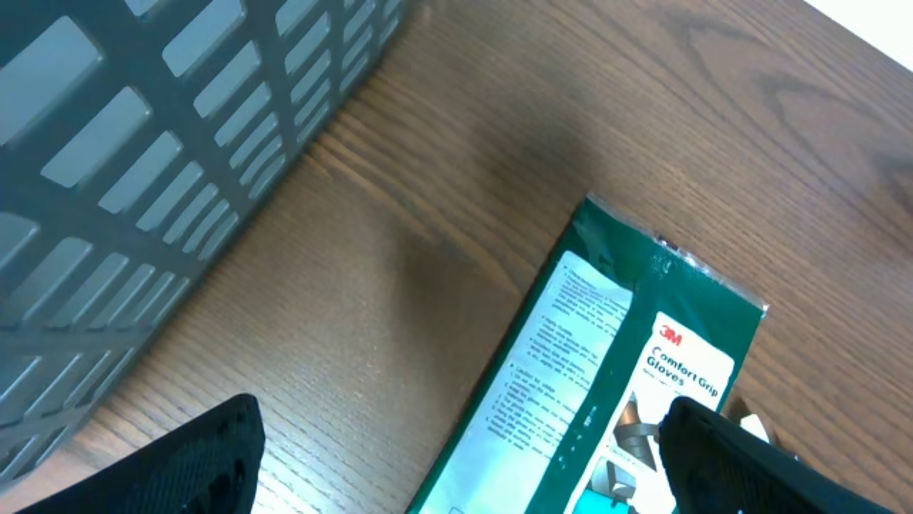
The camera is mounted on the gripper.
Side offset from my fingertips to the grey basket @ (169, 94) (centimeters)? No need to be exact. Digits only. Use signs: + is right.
-7
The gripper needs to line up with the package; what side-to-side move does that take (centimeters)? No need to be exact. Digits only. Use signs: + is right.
+11
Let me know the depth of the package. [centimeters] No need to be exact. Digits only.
28
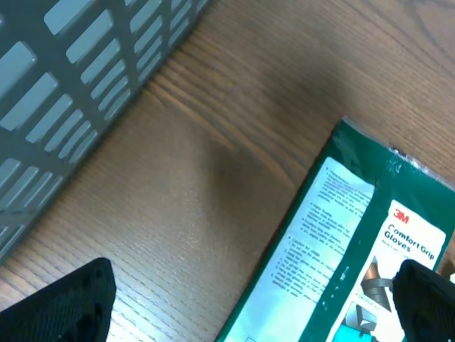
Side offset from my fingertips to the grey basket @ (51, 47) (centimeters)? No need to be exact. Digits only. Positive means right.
-7
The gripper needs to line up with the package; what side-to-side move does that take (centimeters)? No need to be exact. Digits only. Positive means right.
+10
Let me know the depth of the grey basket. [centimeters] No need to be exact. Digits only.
12
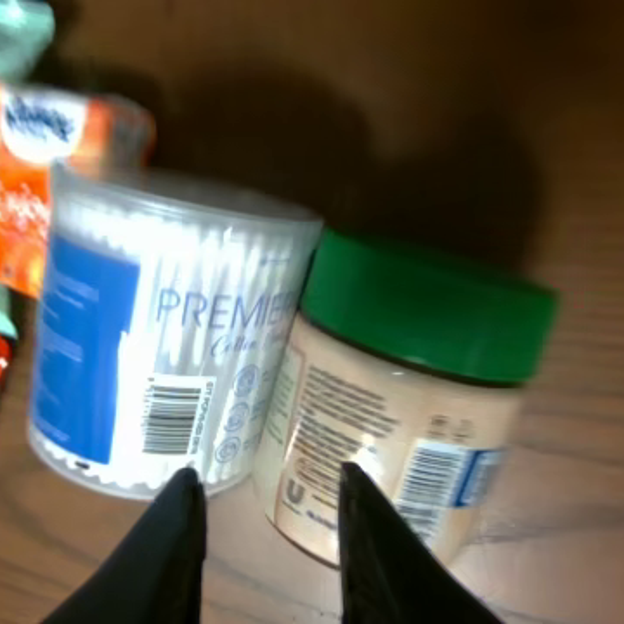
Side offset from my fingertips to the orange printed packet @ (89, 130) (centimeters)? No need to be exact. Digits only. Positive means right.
-6
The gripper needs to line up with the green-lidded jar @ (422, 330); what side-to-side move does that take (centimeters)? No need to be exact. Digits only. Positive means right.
+4
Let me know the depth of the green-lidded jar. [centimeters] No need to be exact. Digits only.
13
